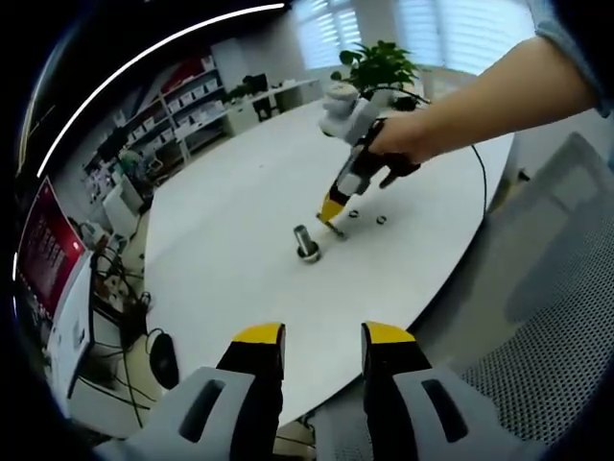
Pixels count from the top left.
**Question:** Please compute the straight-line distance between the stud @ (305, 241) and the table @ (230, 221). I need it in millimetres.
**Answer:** 254 millimetres

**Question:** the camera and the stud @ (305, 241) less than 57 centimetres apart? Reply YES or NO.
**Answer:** YES

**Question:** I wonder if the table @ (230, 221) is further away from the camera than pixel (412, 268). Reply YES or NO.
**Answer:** YES

